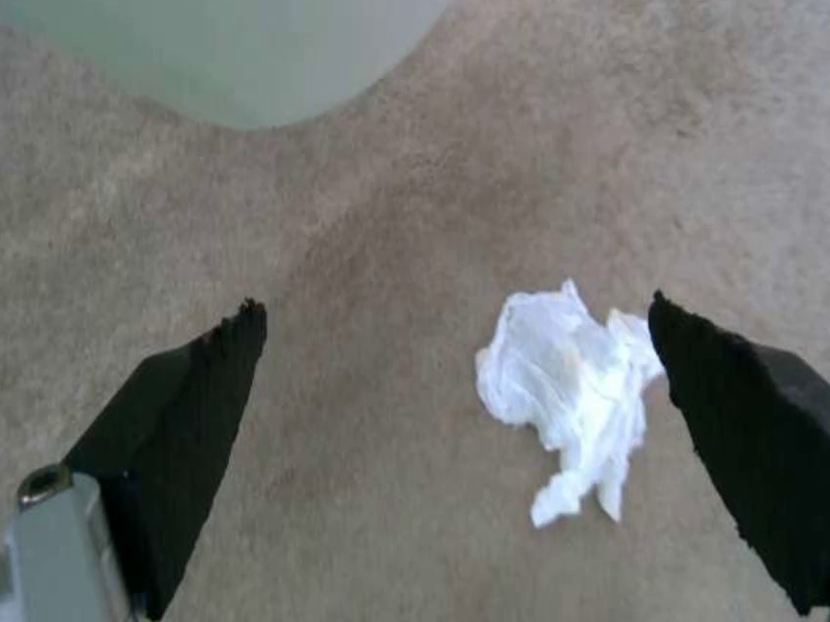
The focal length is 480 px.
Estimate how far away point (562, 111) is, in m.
0.330
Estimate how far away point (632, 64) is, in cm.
33.6
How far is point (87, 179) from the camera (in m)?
0.342
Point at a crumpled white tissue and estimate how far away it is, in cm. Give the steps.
Position in the image: (568, 399)
Edge pixels: (475, 380), (645, 431)
Apparent size = √((645 - 475)² + (431 - 380)²) = 177 px
Real size ≈ 9.5 cm
Distance = focal length · real size / apparent size = 480 · 9.5 / 177 = 25.8 cm
